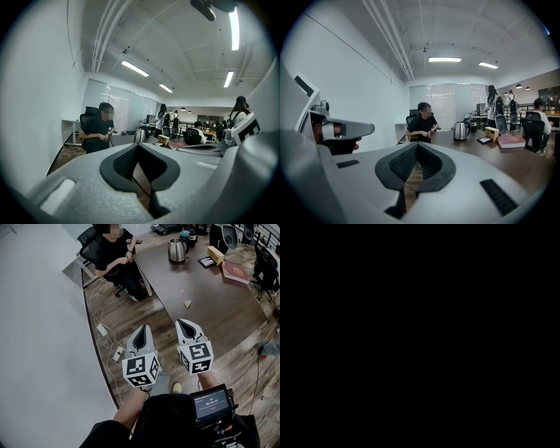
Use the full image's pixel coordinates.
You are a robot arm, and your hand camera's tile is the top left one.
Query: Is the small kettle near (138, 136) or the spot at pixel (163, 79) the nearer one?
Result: small kettle near (138, 136)
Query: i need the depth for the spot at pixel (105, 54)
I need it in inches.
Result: 76.5
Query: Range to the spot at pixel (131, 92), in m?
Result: 3.600
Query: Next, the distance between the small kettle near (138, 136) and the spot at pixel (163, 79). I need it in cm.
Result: 412.8
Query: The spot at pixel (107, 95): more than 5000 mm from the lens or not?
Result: nope
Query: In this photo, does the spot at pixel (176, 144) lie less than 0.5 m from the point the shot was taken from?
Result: nope
